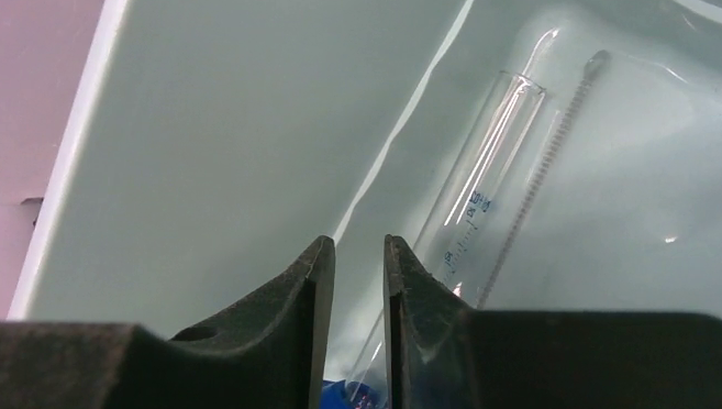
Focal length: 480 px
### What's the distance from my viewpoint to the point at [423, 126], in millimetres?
189 millimetres

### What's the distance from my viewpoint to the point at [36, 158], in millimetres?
449 millimetres

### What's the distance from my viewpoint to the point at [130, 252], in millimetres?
146 millimetres

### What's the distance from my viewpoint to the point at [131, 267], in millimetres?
150 millimetres

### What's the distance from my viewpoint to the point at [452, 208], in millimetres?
206 millimetres

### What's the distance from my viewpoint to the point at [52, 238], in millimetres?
127 millimetres

